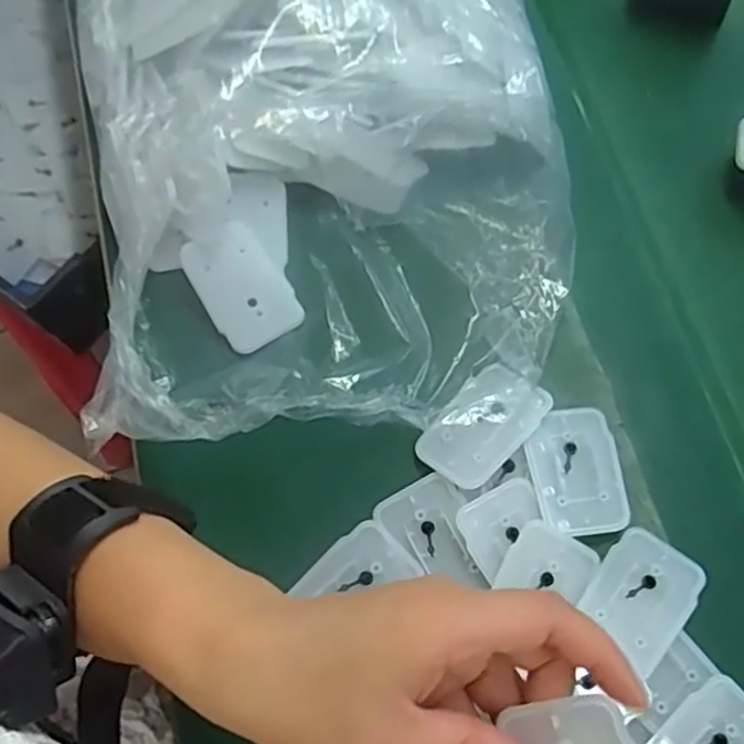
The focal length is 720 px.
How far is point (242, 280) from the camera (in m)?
0.40
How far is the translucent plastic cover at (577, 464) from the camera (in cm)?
36.1
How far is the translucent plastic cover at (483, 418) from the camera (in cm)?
36.9
